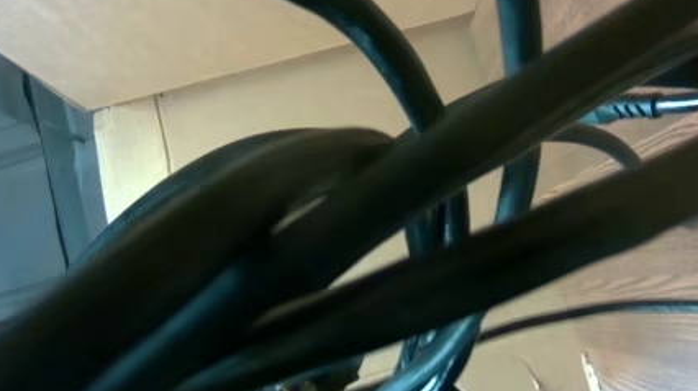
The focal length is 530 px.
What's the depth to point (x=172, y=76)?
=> Depth: 103.4 centimetres.
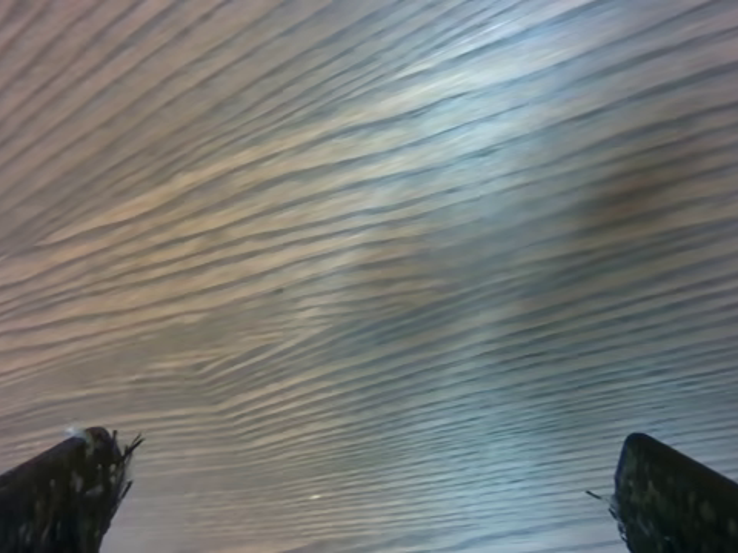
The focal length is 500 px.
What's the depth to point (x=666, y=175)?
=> Depth: 13.8 centimetres.
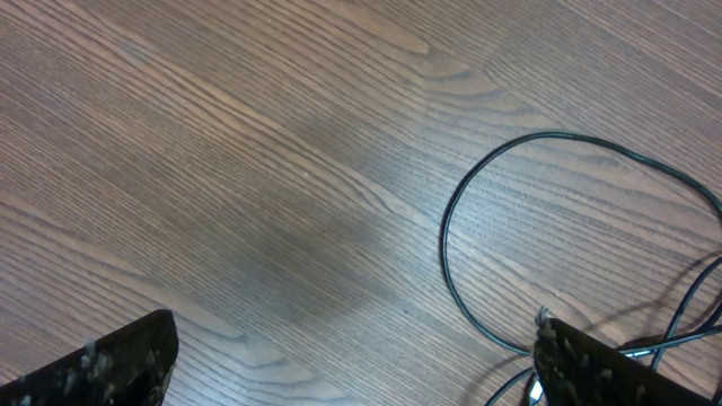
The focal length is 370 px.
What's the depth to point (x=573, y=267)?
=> Depth: 30.5 centimetres.
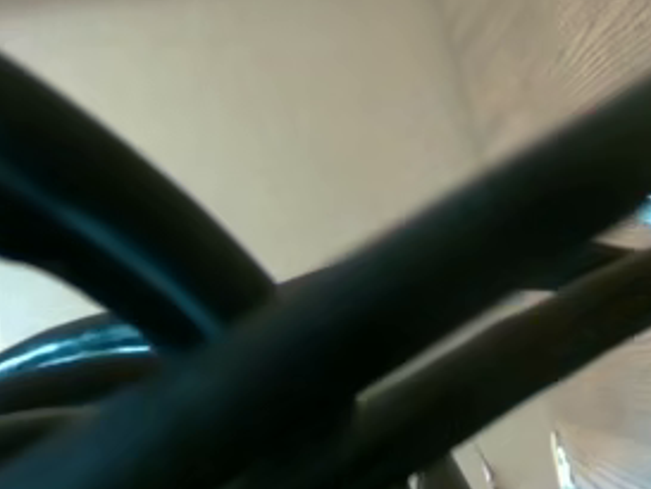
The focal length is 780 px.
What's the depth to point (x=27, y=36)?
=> Depth: 107.6 centimetres.
